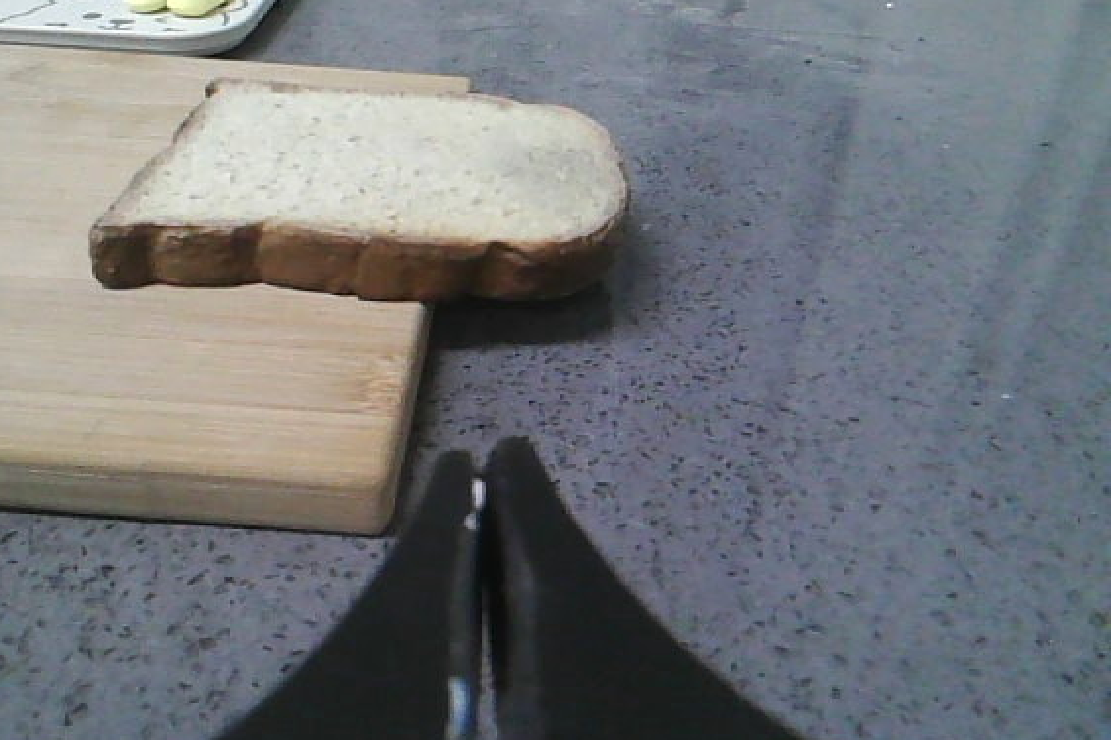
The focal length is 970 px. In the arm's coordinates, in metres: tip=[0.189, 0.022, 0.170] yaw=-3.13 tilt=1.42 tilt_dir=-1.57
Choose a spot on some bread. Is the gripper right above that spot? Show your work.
Bread: at (374, 189)
Going straight down, the gripper lands: below the picture
Offset right in the picture: about -0.031 m
Offset up in the picture: about 0.156 m
Picture right, in the arm's axes = (cos(yaw), sin(yaw)) = (cos(-3.13), sin(-3.13)) = (-1.000, -0.012)
Picture up, in the arm's axes = (-sin(yaw), cos(yaw)) = (0.012, -1.000)
Move = offset right * picture right + offset up * picture up = -0.031 * (-1.000, -0.012) + 0.156 * (0.012, -1.000) = (0.033, -0.156) m
Goal = tip + move = (0.189, 0.022) + (0.033, -0.156) = (0.222, -0.134) m
Length of the move = sqrt(0.033^2 + (-0.156)^2) = 0.159 m
Lined up (within 0.02 m)? 0.159 >= 0.02, so no
